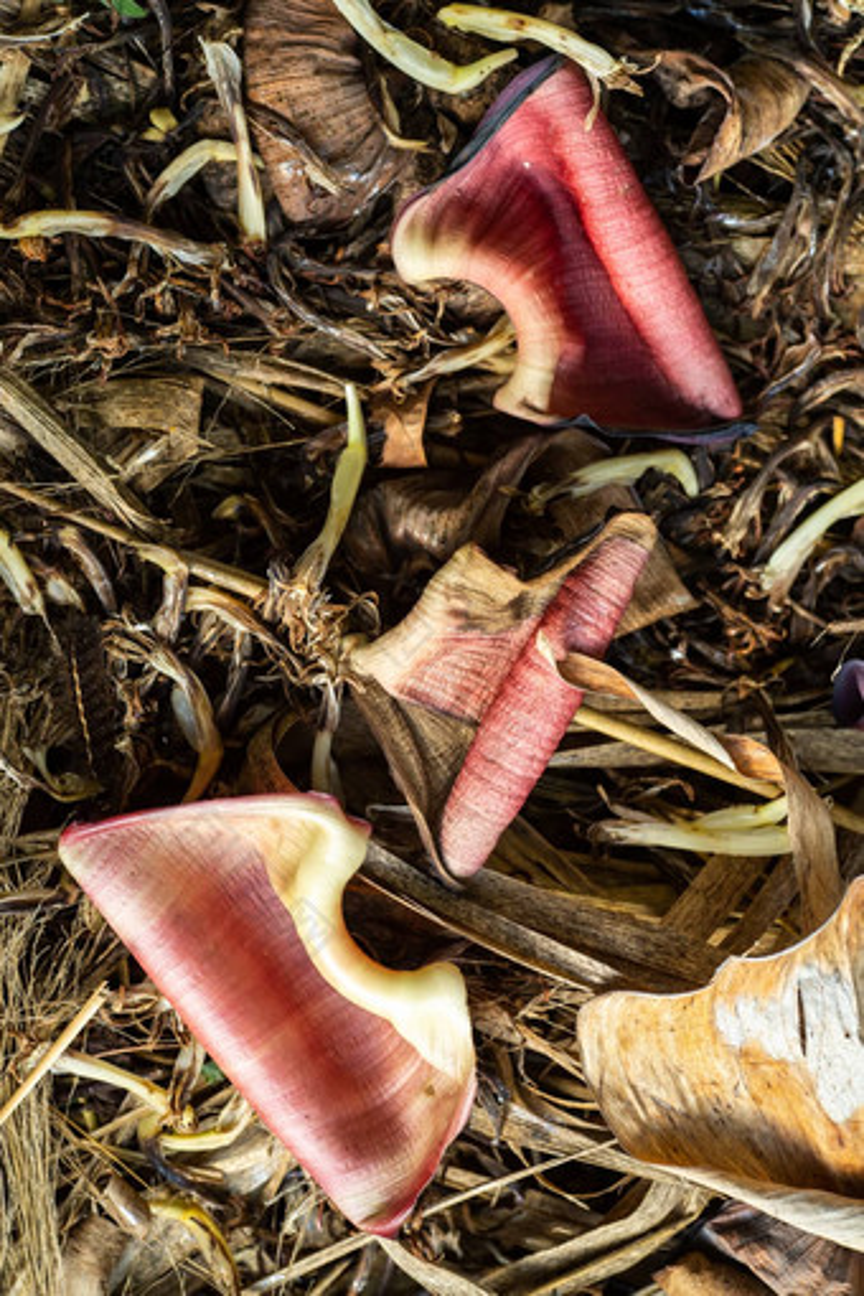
| d(the pale dried stalk at (x=669, y=750), the dry plant stem at (x=428, y=1215)) | 20.6 cm |
| required jaw opening for the pale dried stalk at (x=669, y=750) | 0.8 cm |
| measured depth of the pink banana bract at (x=570, y=265) | 62.4 cm |
| distance camera to the pale dried stalk at (x=669, y=750) | 64.9 cm |
| the dry plant stem at (x=428, y=1215) camera distance | 70.4 cm |
